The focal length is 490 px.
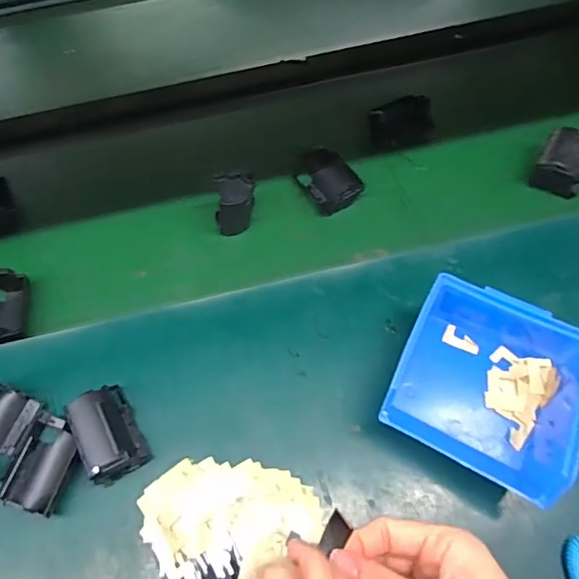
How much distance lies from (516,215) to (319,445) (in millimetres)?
326

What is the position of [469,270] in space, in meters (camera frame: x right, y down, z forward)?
(0.168, -0.022, 0.515)

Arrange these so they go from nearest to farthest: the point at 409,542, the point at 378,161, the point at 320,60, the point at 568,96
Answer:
1. the point at 409,542
2. the point at 378,161
3. the point at 320,60
4. the point at 568,96

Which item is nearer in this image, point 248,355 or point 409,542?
point 409,542

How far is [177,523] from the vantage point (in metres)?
0.384

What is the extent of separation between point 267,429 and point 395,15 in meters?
0.696

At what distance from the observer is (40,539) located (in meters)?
0.378

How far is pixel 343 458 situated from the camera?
42.7cm

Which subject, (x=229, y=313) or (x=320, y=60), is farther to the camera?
(x=320, y=60)

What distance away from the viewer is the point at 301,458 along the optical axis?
425mm

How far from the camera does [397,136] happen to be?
61.4 centimetres

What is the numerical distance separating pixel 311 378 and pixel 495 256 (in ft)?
0.729

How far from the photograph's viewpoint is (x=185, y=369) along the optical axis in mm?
449

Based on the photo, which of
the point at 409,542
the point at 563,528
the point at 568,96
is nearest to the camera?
the point at 409,542

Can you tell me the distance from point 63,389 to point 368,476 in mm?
271

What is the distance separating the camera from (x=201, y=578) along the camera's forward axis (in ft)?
1.229

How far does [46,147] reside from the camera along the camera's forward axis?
0.675 meters

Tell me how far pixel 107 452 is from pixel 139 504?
53 mm

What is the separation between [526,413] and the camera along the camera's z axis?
0.452m

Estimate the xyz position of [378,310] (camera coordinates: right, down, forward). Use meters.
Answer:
(0.080, 0.017, 0.491)

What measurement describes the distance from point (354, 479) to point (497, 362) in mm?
164

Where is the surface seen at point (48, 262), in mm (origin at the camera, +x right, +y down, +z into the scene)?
(-285, -32, 536)

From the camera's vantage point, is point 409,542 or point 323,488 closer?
point 409,542
